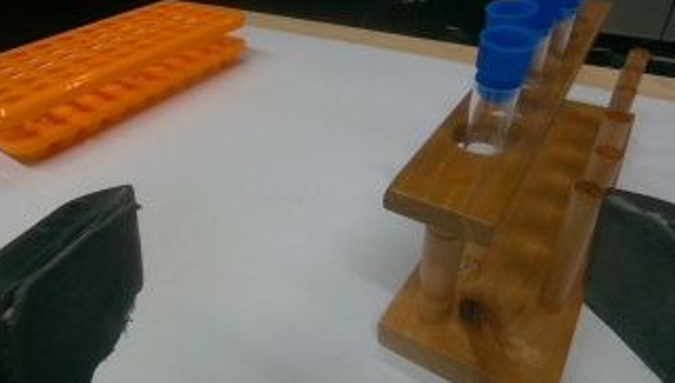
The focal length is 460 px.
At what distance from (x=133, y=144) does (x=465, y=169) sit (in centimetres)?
27.7

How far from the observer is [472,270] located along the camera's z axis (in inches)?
8.36

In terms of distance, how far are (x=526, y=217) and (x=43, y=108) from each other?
1.048 feet

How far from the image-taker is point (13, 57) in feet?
1.23

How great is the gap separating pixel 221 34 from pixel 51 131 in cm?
17.5

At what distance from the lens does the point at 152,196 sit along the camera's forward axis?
289mm

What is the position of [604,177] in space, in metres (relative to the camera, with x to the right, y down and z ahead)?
(0.101, -0.005, 0.178)

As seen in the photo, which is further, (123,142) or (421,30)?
(421,30)

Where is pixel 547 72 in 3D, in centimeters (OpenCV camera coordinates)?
(9.5, -5.4, 20.9)

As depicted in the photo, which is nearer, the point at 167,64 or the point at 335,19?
the point at 167,64

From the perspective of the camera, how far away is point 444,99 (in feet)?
1.23

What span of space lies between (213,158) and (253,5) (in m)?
1.48

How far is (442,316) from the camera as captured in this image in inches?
7.32

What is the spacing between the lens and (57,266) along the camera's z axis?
61 mm

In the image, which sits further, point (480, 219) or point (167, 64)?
point (167, 64)

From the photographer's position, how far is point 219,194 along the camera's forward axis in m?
0.29

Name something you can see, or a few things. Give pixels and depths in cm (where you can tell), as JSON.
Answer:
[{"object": "wooden rack", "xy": [514, 219]}, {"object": "orange tube rack", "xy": [85, 70], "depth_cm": 34.0}]

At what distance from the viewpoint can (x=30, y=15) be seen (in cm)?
103.0
